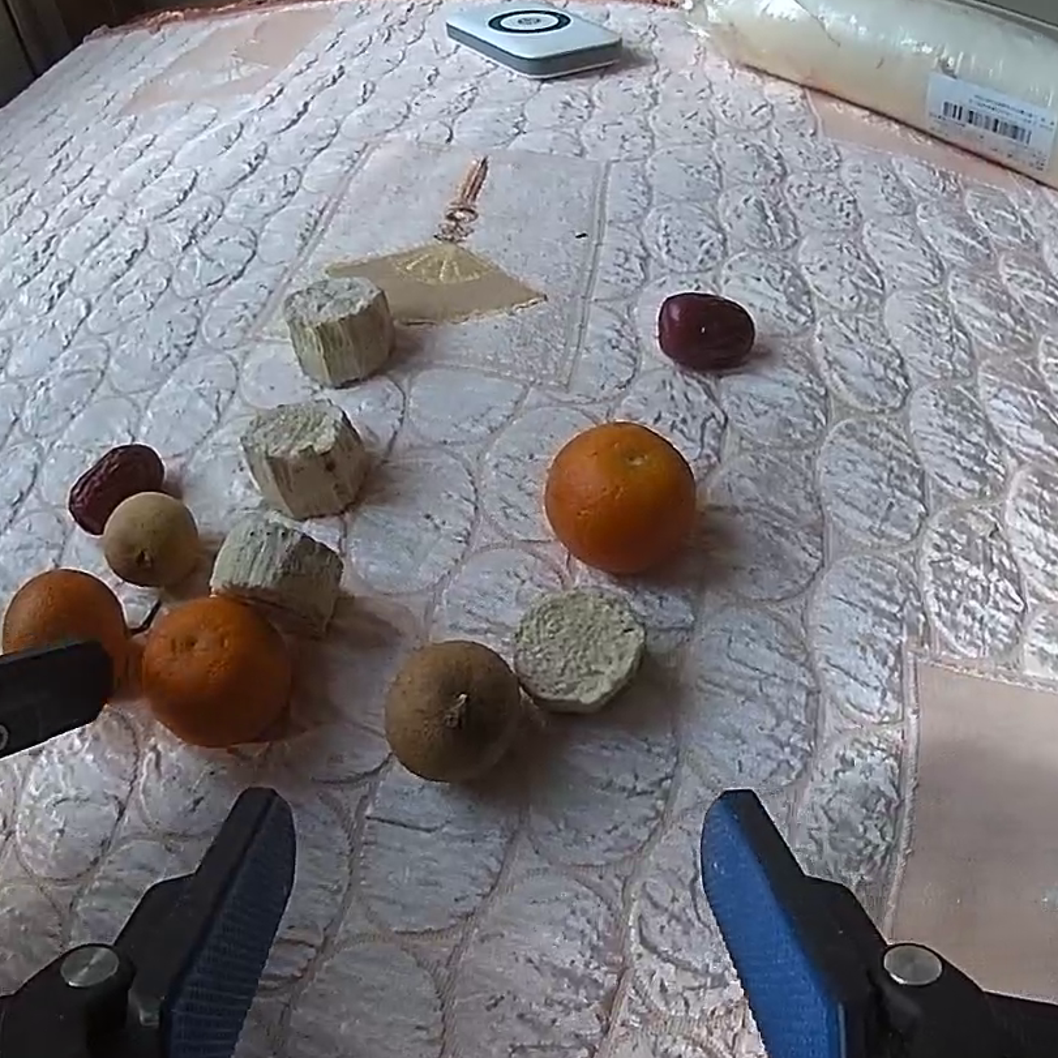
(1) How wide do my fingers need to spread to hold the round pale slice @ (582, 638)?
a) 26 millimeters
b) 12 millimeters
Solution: a
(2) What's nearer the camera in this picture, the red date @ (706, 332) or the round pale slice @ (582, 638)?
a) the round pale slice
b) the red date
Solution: a
